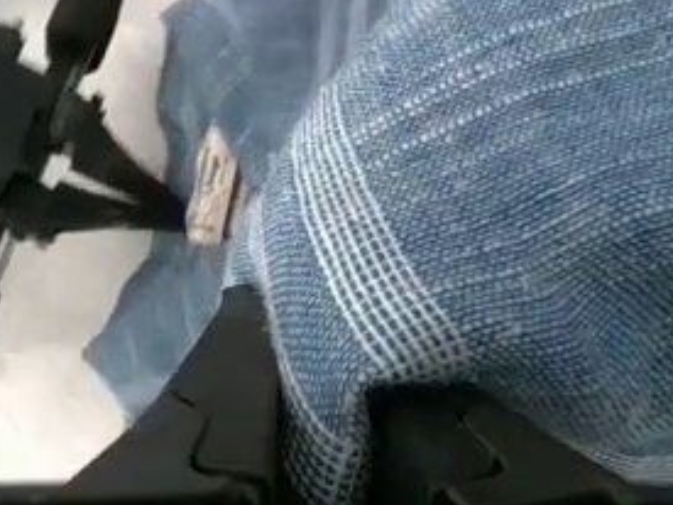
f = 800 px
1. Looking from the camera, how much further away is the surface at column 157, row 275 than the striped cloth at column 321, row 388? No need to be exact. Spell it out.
thirty centimetres
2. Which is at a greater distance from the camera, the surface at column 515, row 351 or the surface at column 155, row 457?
the surface at column 515, row 351
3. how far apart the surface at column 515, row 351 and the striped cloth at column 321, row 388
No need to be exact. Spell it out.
two centimetres
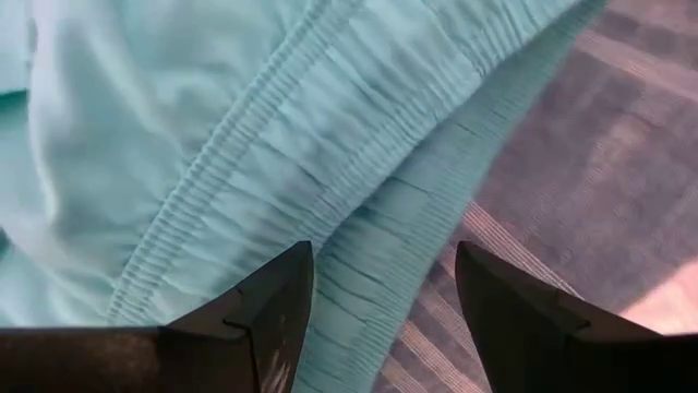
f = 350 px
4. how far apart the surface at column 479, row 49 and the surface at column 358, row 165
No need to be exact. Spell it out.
five centimetres
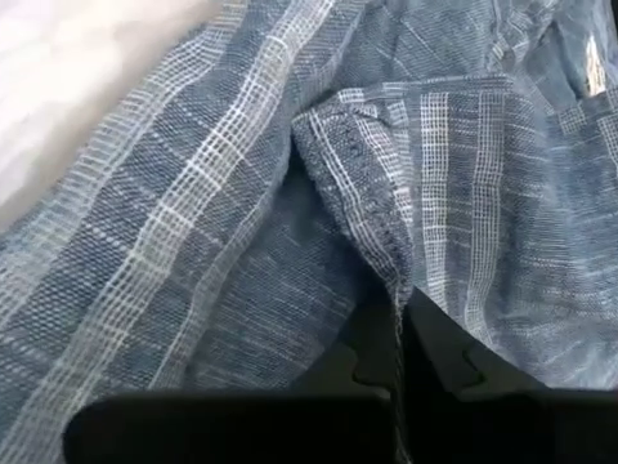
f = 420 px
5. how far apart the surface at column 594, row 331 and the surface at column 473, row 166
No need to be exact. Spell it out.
seven centimetres
